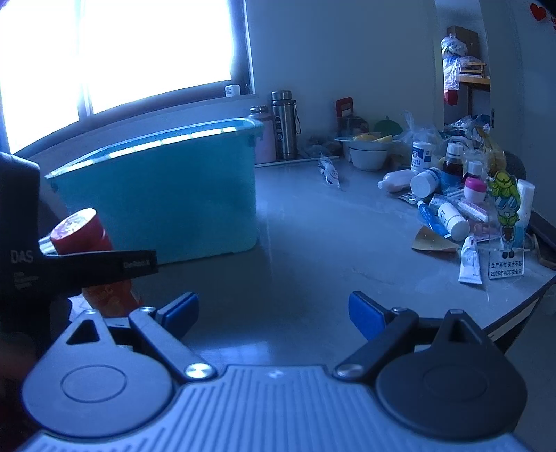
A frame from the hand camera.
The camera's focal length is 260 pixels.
**Question:** Which one is closer to the lens, the table at (313, 236) or the tilted red bottle at (82, 231), in this image?
(a) the tilted red bottle
(b) the table
**Answer:** (a)

**Question:** camera to the spot at (487, 275) distance pls
(a) 0.258 m
(b) 0.125 m
**Answer:** (a)

**Question:** which is nearer, the spot at (290, 177) or the spot at (226, 139)
(a) the spot at (226, 139)
(b) the spot at (290, 177)
**Answer:** (a)

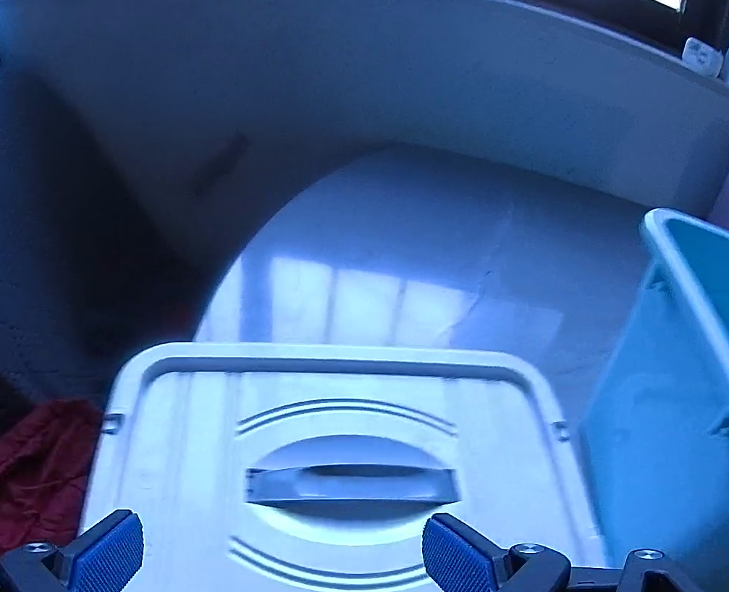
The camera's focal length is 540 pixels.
**Question:** Which one is closer to the lens, the glossy tabletop at (407, 280) or the grey lid at (335, 468), in this image?
(a) the glossy tabletop
(b) the grey lid
**Answer:** (b)

**Question:** camera to the spot at (3, 161) distance pls
(a) 0.407 m
(b) 0.575 m
**Answer:** (b)

**Question:** which is nearer, the spot at (651, 90) or the spot at (680, 222)
(a) the spot at (680, 222)
(b) the spot at (651, 90)
**Answer:** (a)

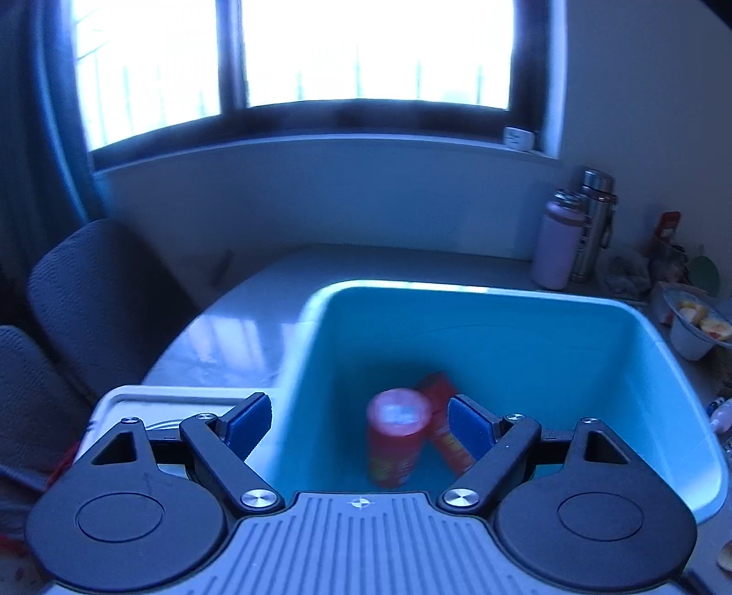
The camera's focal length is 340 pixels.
**Question:** Which one is closer to the lens, the spot at (222, 430) or the blue bin at (525, 330), in this image?
(a) the spot at (222, 430)
(b) the blue bin at (525, 330)
**Answer:** (a)

**Question:** camera to the spot at (551, 226) distance pls
(a) 0.372 m
(b) 0.553 m
**Answer:** (b)

**Question:** which is nearer, the spot at (546, 522) or the spot at (124, 445)
(a) the spot at (124, 445)
(b) the spot at (546, 522)
**Answer:** (b)

